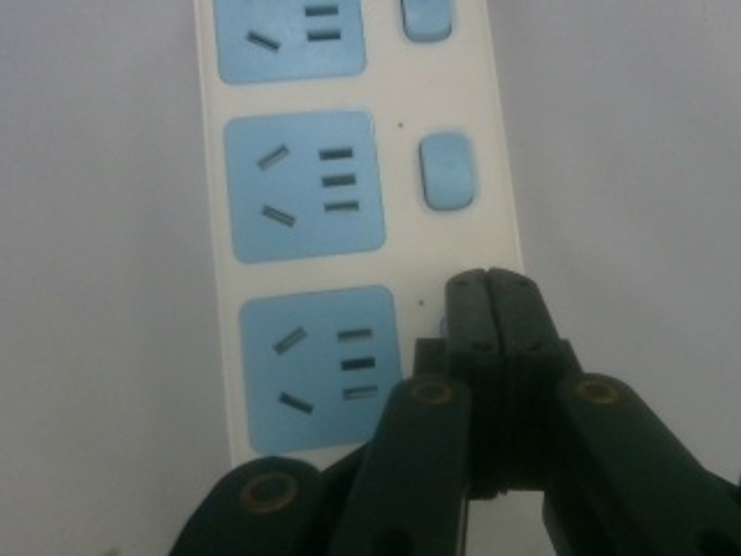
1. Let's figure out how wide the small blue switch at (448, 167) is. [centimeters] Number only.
1.2
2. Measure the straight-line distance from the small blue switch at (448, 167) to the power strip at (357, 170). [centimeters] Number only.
2.1
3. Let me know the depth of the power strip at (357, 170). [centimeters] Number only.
11.7
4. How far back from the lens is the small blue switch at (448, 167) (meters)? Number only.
0.118
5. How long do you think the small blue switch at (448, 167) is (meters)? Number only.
0.018
